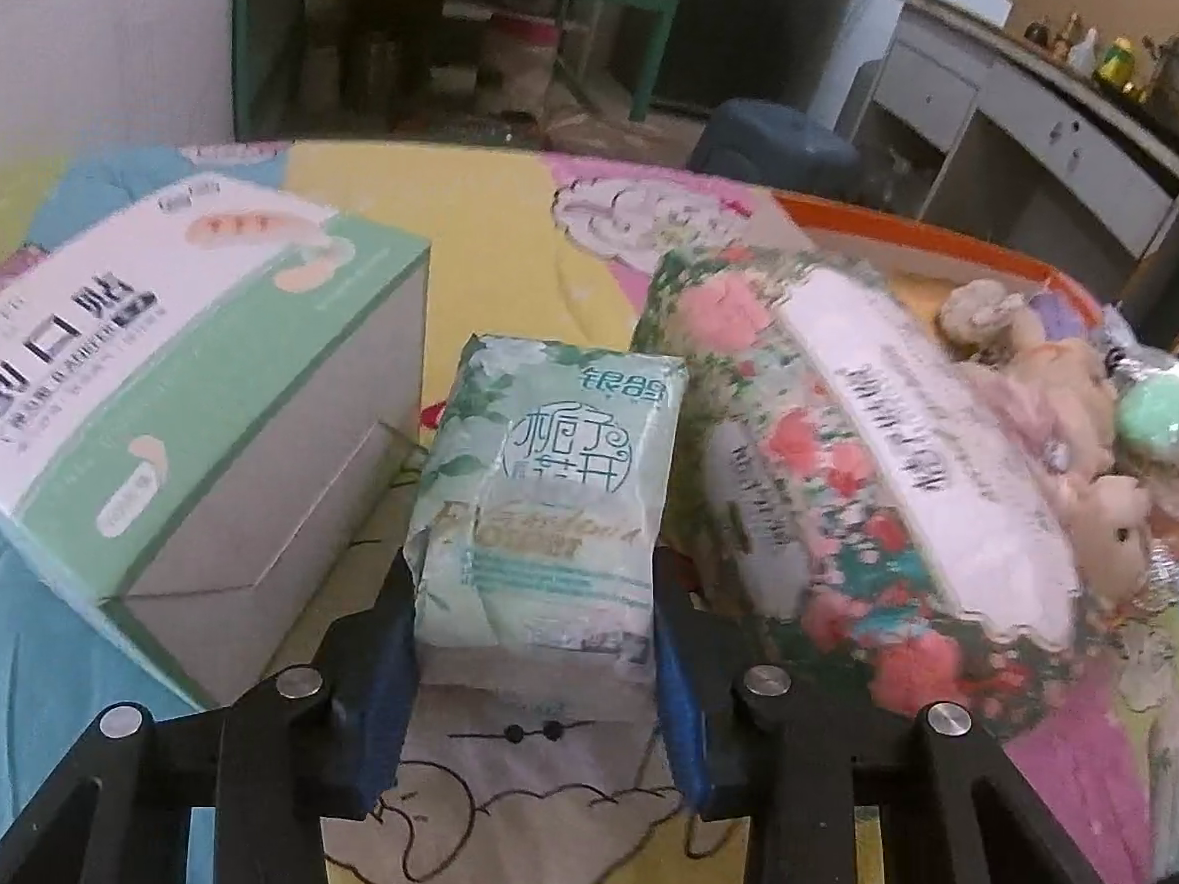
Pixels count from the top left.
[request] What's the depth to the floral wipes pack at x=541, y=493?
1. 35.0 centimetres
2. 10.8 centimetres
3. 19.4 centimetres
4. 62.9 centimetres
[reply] 2
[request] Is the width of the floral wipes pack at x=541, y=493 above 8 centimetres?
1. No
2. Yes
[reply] 1
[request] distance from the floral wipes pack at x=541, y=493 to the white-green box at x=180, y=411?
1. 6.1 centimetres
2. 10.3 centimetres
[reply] 1
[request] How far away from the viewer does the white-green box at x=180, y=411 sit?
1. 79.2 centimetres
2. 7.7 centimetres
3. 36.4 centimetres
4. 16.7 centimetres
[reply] 2
